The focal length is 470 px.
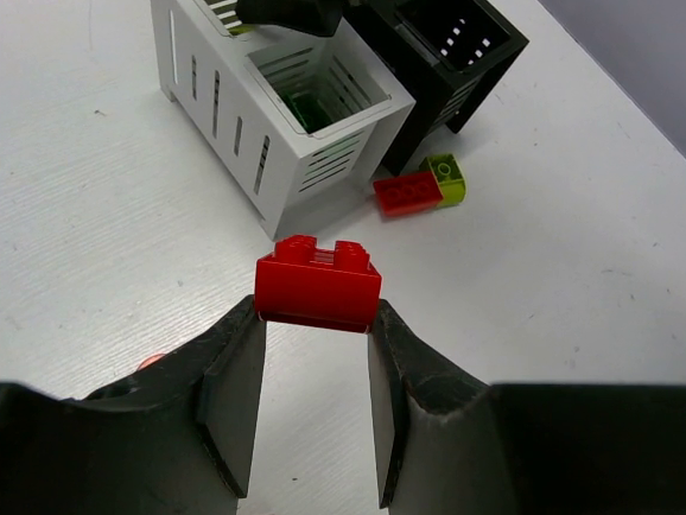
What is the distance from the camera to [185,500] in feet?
0.23

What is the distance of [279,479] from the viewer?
34.1 cm

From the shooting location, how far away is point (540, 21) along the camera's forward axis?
631mm

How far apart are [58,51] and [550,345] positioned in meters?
0.54

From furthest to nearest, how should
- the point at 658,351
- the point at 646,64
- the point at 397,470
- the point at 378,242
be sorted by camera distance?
1. the point at 646,64
2. the point at 658,351
3. the point at 378,242
4. the point at 397,470

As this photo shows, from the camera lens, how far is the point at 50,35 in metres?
0.43

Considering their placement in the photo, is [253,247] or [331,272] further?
[253,247]

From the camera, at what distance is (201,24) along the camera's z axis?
1.033 ft

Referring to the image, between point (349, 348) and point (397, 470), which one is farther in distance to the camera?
point (349, 348)

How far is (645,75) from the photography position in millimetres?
637

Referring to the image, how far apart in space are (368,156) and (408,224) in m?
0.09

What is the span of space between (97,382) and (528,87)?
560 mm

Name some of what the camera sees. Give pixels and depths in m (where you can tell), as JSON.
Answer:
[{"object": "white container", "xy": [272, 144], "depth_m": 0.315}, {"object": "black container", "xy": [450, 50]}, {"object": "lime lego", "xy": [446, 177], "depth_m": 0.463}, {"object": "red lego", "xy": [319, 280], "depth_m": 0.116}]

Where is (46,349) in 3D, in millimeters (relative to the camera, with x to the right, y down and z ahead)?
(-216, 67, 333)

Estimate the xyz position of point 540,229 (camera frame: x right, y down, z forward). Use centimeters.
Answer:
(20.8, -2.9, 49.3)

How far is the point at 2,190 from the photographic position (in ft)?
1.20

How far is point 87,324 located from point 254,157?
17.9 cm

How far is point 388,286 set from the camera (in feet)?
1.39
